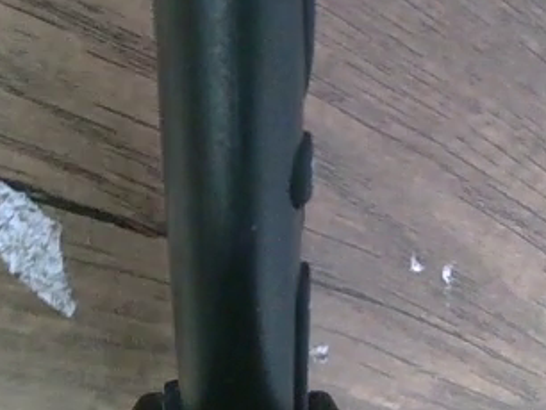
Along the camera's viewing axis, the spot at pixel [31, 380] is 11.0 centimetres out.
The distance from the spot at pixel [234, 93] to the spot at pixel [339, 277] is 7.9 centimetres.
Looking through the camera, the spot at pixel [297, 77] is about 6.1 centimetres away.
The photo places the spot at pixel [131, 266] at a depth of 11.2 centimetres.
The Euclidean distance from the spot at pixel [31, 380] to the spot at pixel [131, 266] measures 2.4 centimetres.
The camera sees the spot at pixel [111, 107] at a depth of 10.3 centimetres.
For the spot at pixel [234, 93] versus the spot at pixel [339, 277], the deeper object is the spot at pixel [339, 277].
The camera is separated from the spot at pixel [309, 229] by 12.5 centimetres.
